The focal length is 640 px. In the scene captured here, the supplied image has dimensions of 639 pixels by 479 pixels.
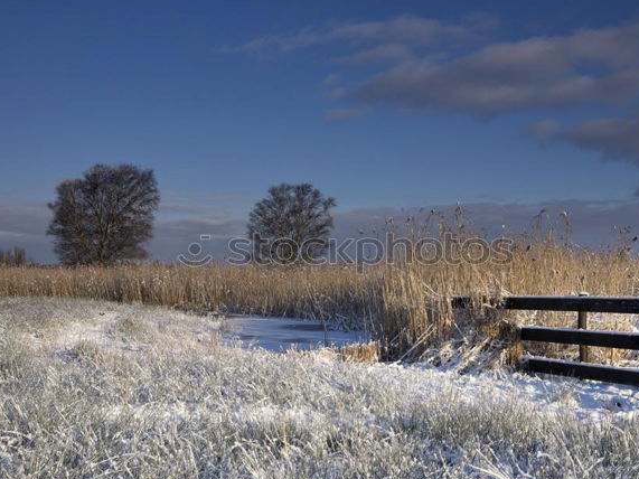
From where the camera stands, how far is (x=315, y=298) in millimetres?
14765

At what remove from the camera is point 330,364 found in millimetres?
6542

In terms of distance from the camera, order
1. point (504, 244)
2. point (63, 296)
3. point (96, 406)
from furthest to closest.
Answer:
point (63, 296), point (504, 244), point (96, 406)

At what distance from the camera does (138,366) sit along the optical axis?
20.2 ft

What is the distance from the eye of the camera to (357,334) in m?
11.4

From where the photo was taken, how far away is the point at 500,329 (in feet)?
27.2

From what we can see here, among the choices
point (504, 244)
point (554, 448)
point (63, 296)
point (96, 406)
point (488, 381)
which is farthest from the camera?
point (63, 296)

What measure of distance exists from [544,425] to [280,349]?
16.1 feet

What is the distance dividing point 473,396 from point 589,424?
157 cm

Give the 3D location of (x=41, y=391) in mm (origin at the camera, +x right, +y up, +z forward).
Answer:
(-2195, -1203, 5178)

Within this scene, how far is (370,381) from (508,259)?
434cm

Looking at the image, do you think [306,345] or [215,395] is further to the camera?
[306,345]

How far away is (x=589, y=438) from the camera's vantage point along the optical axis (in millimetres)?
3769

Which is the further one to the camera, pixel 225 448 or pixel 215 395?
pixel 215 395

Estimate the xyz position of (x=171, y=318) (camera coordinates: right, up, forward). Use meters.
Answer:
(-2.96, -1.59, 13.06)

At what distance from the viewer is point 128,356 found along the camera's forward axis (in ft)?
22.7

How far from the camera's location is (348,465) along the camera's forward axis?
11.3ft

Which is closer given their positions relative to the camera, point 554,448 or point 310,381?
point 554,448

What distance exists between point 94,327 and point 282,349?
4.21m

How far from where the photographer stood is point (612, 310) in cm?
738

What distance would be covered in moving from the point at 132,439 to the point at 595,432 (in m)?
2.85

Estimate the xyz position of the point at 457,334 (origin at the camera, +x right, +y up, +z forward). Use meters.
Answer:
(1.83, -1.26, 8.50)

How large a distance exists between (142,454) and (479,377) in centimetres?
458
